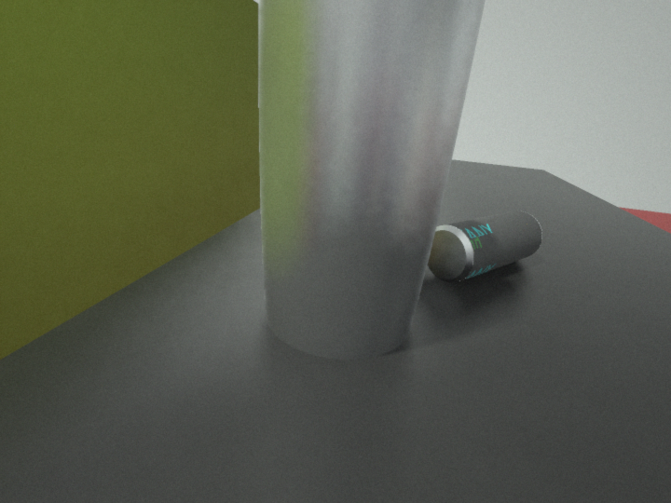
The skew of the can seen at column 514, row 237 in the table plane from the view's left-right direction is 37°.
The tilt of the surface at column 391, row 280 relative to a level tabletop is 87°.
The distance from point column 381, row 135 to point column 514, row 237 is 238 mm.
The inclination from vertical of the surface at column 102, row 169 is 0°.
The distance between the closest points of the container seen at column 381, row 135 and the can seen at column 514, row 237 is 58 mm.
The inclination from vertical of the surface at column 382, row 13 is 0°.
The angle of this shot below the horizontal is 22°.
